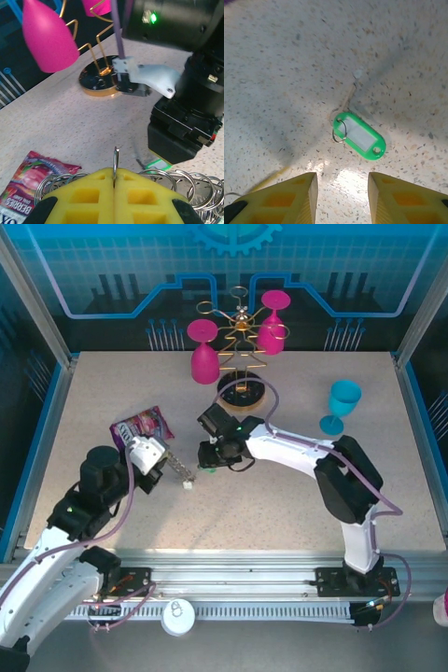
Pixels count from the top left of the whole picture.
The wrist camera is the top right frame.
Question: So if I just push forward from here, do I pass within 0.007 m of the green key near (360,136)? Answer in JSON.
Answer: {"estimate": false}

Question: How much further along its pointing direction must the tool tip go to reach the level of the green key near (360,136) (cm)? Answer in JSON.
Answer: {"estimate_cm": 5.7}

